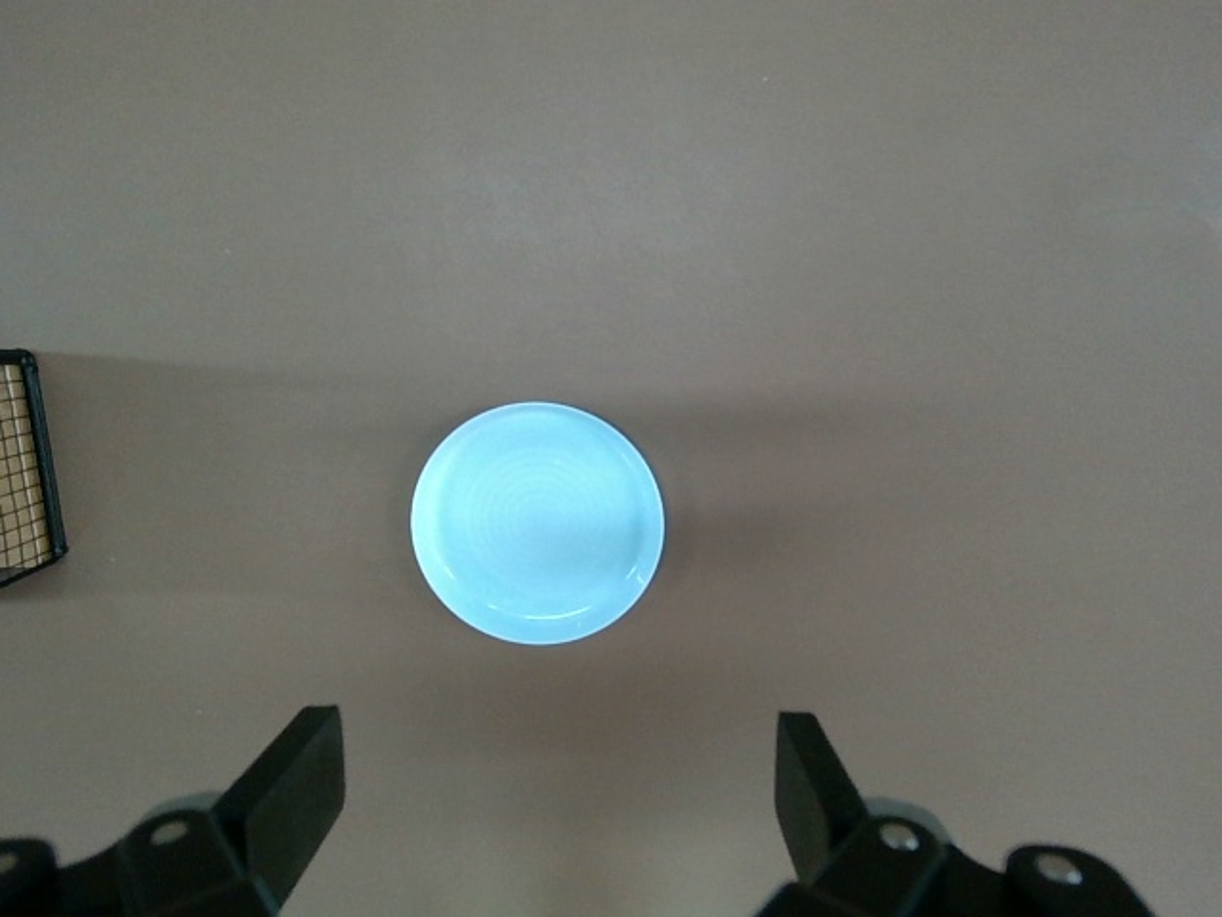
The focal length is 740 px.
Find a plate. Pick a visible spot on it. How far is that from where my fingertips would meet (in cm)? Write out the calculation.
Where the fingertips would meet: at (567, 730), depth ~ 16.4 cm
Plate: at (537, 505), depth ~ 55.6 cm
Forward = object depth - fingertip depth = 55.6 - 16.4 = 39.2 cm
Right of the fingertips ~ -4.8 cm
Down from the fingertips ~ -2.7 cm
Distance = sqrt(forward**2 + right**2 + down**2) = sqrt(39.2**2 + (-4.8)**2 + (-2.7)**2) = 39.6 cm
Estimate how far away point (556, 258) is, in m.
0.52
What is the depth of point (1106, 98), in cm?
50.2
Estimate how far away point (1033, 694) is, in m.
0.59
